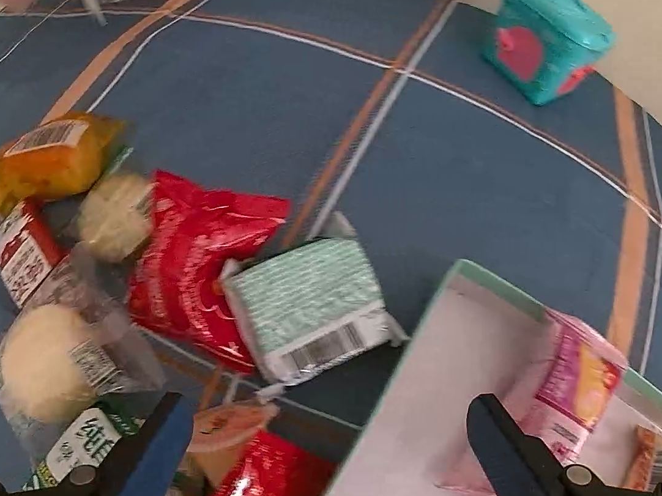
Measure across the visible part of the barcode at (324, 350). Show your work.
Actual size ≈ 3.0 cm
Edge pixels: (294, 366), (359, 334)
Size in the image = √((359 − 294)² + (366 − 334)²) = 72 px
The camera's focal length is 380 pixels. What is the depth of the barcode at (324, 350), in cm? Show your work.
Distance from the camera = focal length × actual size ÷ size in the image = 380 × 3.0 ÷ 72 = 15.8 cm
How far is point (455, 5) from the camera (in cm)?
27.3
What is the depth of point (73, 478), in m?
0.063
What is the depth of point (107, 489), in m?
0.062
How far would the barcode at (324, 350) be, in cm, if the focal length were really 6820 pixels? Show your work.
Distance from the camera = focal length × actual size ÷ size in the image = 6820 × 3.0 ÷ 72 = 284.2 cm
